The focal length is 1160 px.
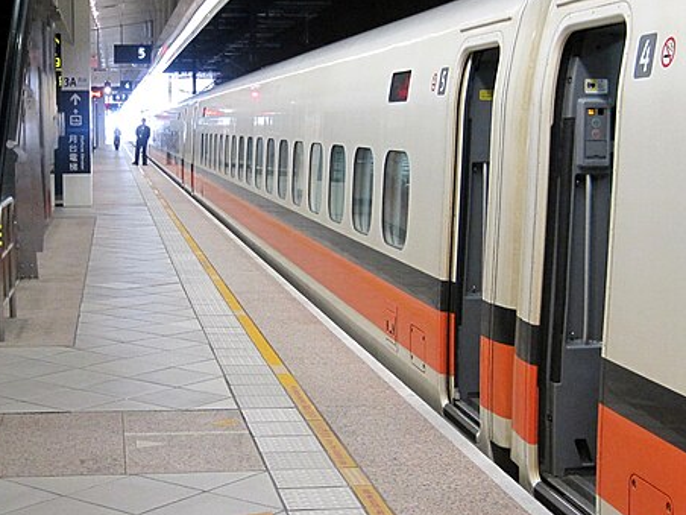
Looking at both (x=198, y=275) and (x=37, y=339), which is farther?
(x=198, y=275)

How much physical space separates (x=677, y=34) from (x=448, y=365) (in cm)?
338

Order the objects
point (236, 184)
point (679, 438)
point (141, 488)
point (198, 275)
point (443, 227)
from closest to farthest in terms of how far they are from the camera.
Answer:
point (679, 438) → point (141, 488) → point (443, 227) → point (198, 275) → point (236, 184)

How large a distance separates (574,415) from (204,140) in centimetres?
1970

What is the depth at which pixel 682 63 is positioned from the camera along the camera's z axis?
4.03 metres

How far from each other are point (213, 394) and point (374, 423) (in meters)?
1.43

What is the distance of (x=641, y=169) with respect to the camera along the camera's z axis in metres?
4.30

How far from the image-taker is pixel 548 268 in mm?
5364

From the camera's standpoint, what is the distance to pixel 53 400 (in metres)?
7.61

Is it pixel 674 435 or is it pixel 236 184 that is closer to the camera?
pixel 674 435

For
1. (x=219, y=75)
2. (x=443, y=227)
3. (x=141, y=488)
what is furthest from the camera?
(x=219, y=75)

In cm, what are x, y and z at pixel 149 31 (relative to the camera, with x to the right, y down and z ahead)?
(-888, -1038, 5287)

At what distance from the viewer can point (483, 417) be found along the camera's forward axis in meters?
6.16

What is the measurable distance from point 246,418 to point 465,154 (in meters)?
2.09

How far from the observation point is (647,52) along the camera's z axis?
169 inches

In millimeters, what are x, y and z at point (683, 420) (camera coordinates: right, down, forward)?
(1142, 544, 3964)

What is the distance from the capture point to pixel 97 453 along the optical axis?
643 centimetres

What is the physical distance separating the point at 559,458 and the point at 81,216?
17.9m

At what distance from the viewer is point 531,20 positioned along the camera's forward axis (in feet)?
18.6

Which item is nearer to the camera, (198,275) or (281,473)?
(281,473)

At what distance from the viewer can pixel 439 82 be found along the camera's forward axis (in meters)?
7.13

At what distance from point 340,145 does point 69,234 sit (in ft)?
31.2

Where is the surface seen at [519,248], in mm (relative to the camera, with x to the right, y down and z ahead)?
(857, -45, 5683)
